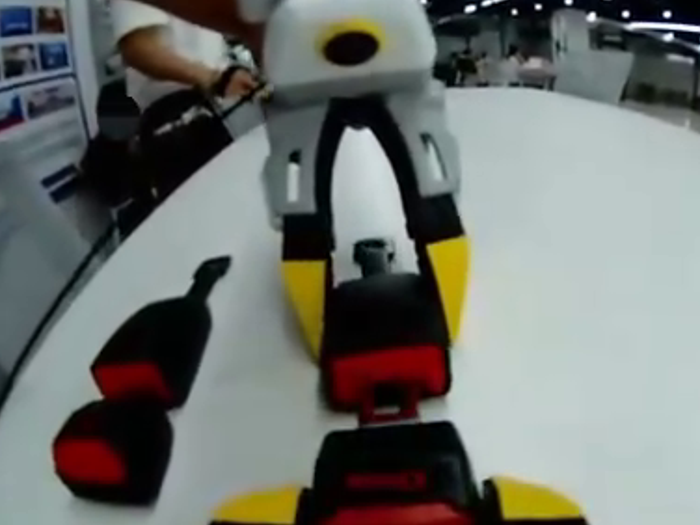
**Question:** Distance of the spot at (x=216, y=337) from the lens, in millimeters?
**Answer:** 218 mm

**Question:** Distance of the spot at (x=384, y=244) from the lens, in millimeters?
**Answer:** 257 mm

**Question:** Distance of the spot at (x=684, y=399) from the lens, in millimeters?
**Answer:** 117 mm

